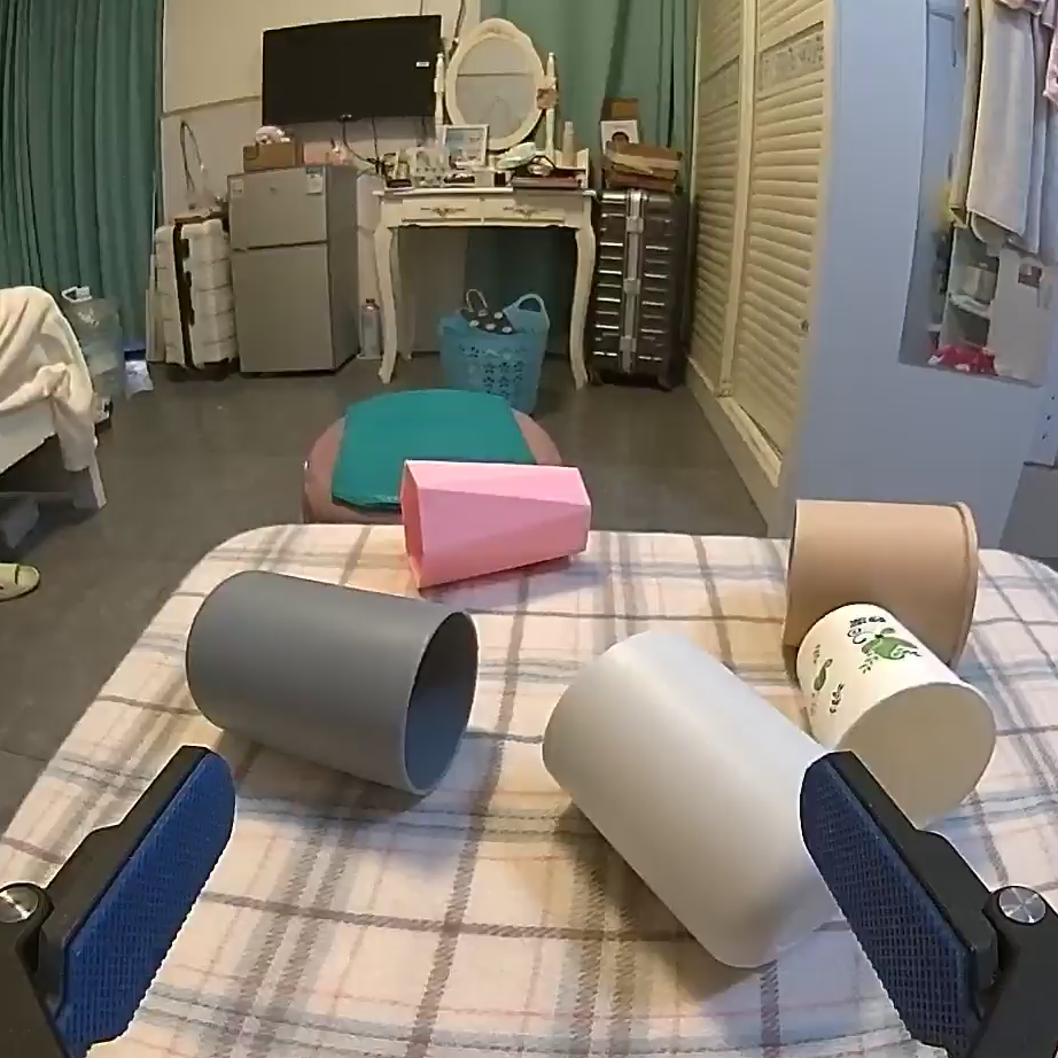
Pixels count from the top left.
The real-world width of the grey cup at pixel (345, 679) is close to 66mm.
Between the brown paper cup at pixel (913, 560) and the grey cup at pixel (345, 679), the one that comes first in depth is the grey cup.
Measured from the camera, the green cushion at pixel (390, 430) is 721mm away.
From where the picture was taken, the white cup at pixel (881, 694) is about 213mm away.
